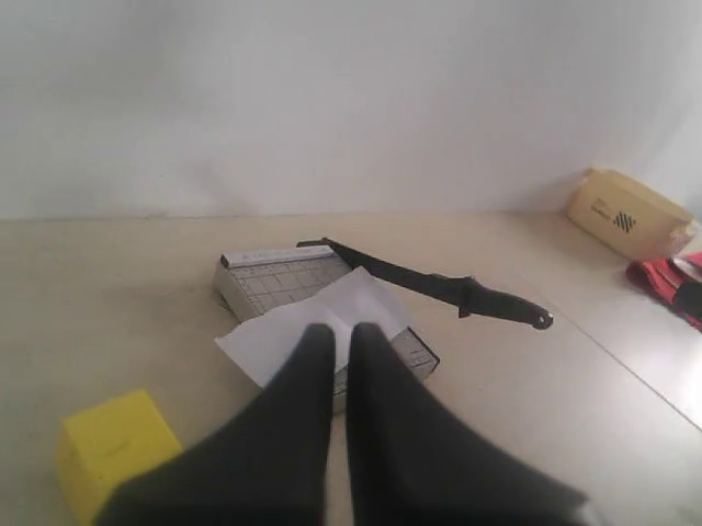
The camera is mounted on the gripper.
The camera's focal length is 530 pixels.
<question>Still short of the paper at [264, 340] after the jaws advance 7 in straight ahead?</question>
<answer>yes</answer>
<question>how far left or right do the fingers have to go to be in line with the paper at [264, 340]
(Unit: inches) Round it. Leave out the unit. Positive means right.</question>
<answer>-3</answer>
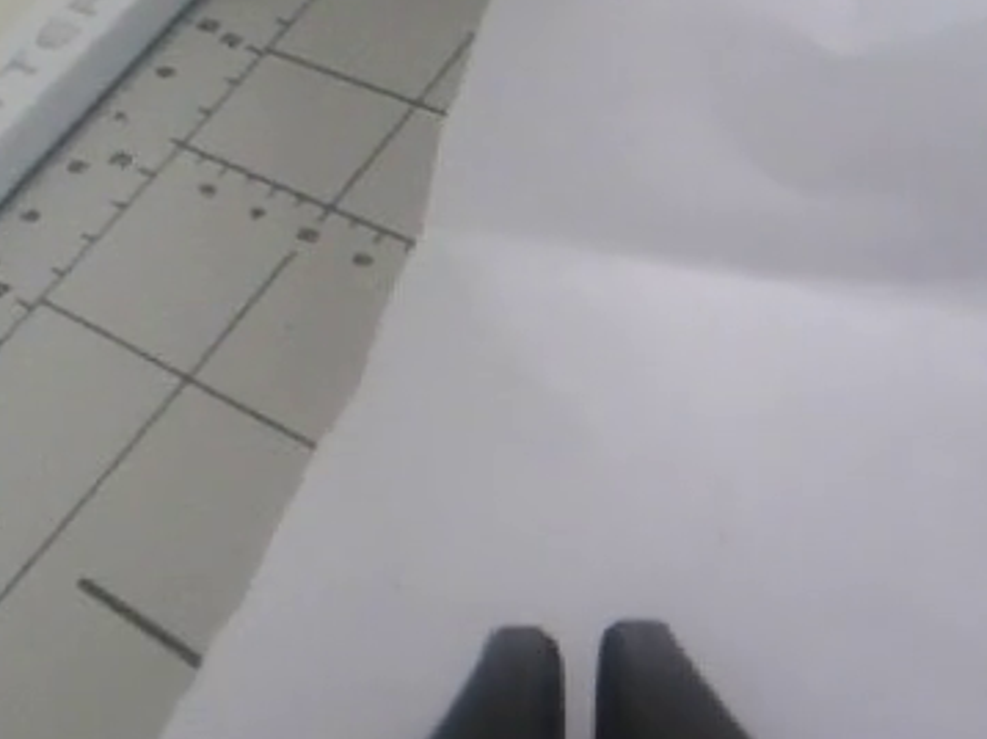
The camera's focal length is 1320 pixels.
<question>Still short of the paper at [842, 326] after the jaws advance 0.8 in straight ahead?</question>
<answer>yes</answer>
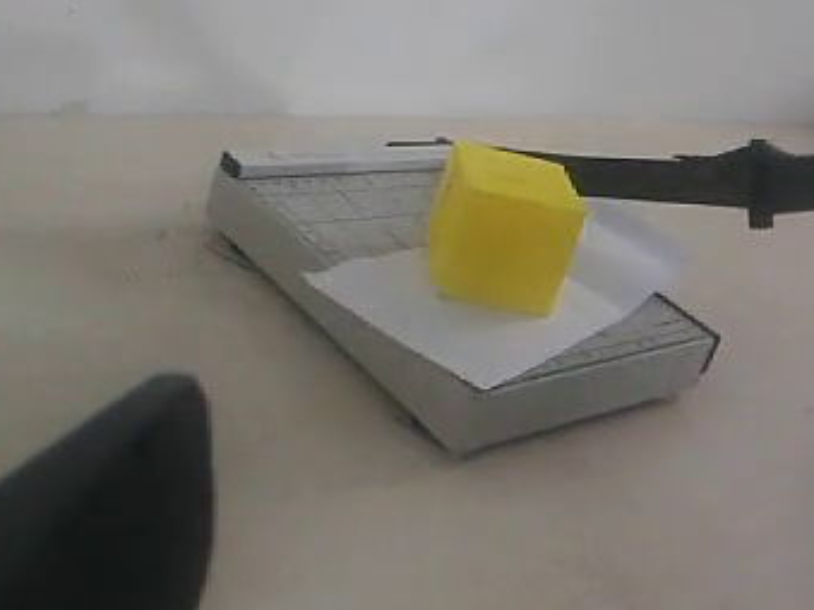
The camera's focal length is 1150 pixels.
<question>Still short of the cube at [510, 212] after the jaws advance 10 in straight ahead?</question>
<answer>yes</answer>
